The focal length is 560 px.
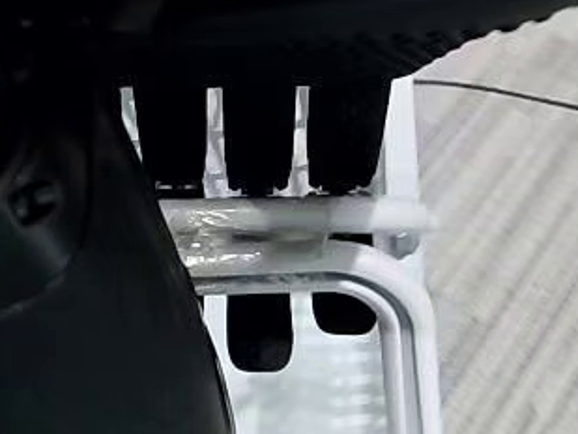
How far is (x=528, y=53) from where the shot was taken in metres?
1.023

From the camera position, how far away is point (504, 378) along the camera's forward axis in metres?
0.726

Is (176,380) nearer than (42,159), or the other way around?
(42,159)

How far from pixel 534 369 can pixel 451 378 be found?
10.6 cm

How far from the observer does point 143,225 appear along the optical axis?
0.205 feet

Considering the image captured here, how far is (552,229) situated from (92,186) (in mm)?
887

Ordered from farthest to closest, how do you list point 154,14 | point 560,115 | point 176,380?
point 560,115 > point 176,380 > point 154,14

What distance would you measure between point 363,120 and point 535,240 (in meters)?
0.799

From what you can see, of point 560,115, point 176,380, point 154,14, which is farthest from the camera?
point 560,115

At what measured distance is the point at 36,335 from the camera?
0.187 feet

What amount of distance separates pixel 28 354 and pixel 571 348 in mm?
811

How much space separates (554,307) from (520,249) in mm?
90

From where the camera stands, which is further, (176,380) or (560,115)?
(560,115)

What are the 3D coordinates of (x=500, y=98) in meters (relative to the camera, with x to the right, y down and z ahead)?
(0.333, -0.188, 0.977)

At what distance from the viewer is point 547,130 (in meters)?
0.950

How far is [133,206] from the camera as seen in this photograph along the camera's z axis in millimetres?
61

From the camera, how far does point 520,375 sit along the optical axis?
2.399 ft

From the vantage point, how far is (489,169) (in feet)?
2.953

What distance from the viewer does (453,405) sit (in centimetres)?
69.8

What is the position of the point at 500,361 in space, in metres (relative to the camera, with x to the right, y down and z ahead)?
(0.262, 0.184, 0.737)

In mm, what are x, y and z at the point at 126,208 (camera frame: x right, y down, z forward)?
(-18, -1, 60)

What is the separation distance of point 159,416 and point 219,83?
0.153ft
